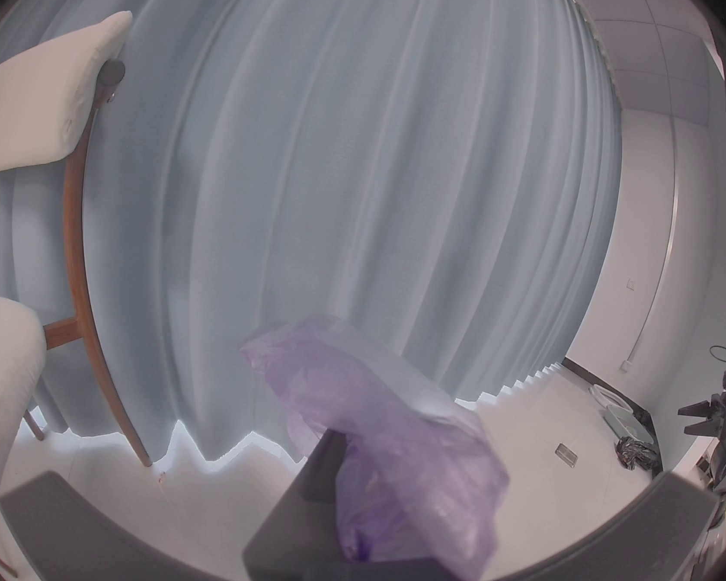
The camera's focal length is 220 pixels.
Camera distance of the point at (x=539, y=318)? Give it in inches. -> ~36.5 inches
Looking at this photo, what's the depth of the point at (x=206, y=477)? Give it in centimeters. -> ~34.2 centimeters
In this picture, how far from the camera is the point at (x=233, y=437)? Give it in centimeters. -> ~42.3 centimeters
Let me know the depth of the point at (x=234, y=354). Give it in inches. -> ~14.3 inches
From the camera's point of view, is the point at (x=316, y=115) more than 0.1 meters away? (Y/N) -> Y
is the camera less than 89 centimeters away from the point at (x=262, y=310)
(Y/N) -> Y
